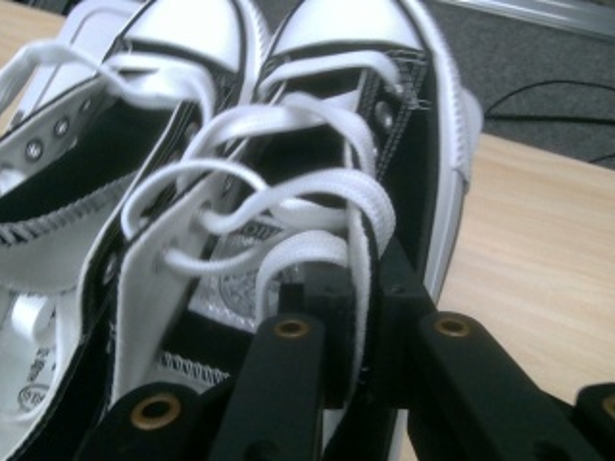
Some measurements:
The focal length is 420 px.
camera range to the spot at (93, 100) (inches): 7.0
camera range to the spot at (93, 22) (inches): 16.6
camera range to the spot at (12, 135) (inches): 6.2
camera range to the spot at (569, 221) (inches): 13.6
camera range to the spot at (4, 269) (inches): 5.6
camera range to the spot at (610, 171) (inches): 13.9
